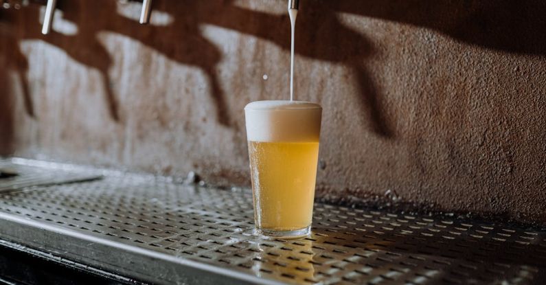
Let me know the length of the glass base at (284,233).
About 61 mm.

width of the pint glass at (283,164)?
Somewhere near 73 mm.

What would the beer foam head at (283,121) measure tip to tip?
Estimated 81 mm.

